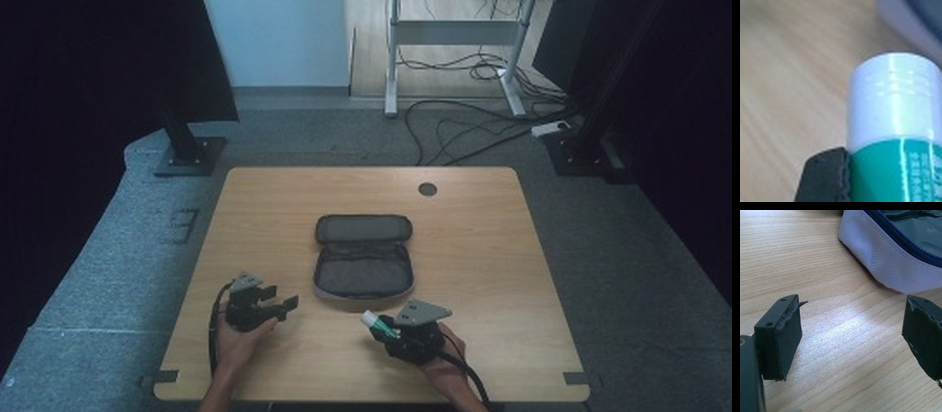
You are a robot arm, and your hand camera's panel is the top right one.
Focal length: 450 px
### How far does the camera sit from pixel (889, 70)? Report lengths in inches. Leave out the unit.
4.4

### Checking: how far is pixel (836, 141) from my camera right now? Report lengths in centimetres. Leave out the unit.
19.5

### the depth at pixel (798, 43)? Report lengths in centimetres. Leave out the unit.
24.8

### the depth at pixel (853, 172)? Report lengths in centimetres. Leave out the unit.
9.5

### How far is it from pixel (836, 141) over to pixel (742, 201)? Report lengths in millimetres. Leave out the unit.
47

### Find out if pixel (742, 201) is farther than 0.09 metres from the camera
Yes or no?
yes

